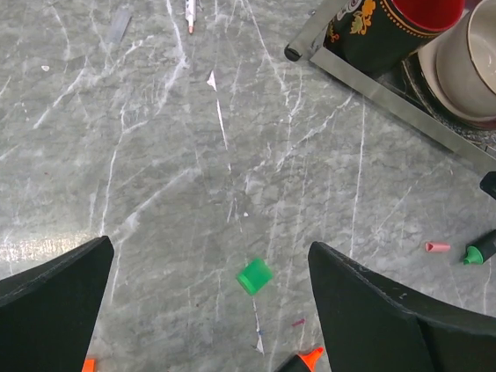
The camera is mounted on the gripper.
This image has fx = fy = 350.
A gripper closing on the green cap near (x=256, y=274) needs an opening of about 3.4 centimeters.
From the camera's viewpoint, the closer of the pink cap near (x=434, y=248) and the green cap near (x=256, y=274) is the green cap.
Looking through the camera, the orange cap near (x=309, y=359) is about 35.3 centimeters away.
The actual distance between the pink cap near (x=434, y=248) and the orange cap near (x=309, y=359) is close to 23.0 centimeters.
